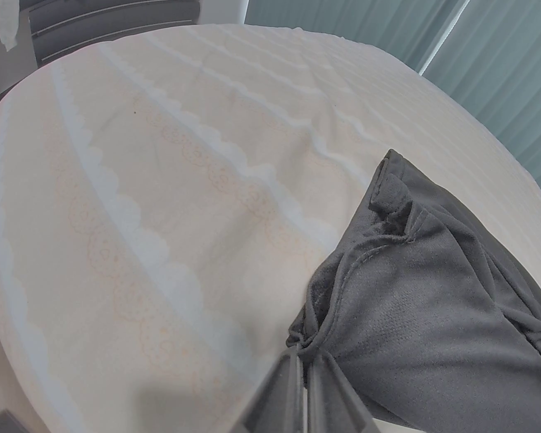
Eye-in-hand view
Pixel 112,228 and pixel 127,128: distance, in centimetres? They're about 8.9 cm apart.
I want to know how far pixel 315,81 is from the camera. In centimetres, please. It's roughly 27.2 cm from the lens.
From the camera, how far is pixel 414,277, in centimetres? About 11.7 cm from the camera.
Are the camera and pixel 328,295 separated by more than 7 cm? yep
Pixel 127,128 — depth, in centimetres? I'd estimate 14.7 cm.
